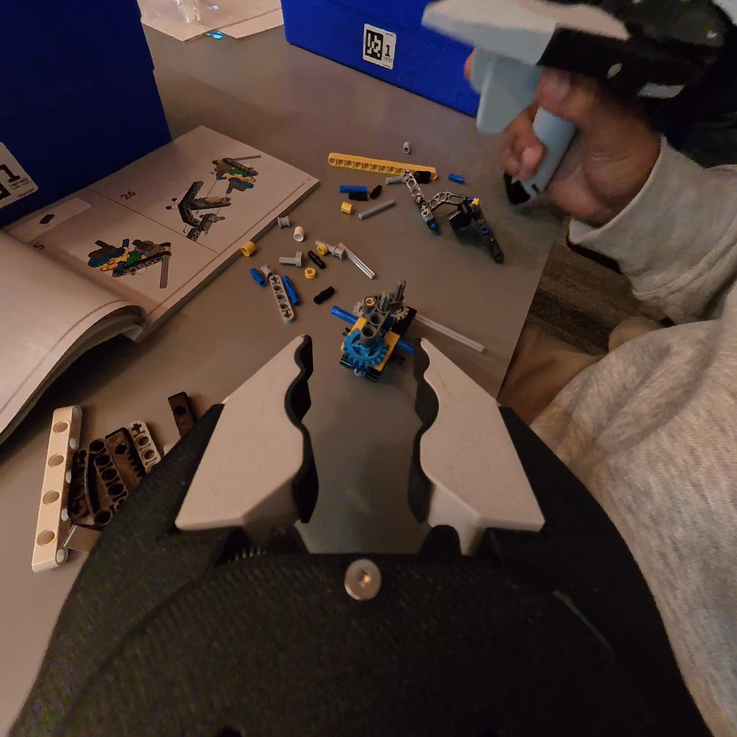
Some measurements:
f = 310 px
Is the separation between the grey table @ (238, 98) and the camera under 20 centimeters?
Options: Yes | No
No
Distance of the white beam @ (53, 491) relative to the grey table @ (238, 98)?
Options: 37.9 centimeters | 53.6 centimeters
37.9 centimeters
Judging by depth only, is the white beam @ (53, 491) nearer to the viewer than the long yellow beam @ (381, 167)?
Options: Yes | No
Yes
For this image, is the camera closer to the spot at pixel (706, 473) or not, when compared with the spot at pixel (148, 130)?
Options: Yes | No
Yes
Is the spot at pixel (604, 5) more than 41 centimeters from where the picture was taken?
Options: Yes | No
No
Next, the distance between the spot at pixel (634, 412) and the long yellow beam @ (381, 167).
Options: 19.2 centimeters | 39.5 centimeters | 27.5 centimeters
27.5 centimeters
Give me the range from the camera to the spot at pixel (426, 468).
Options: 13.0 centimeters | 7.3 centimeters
7.3 centimeters
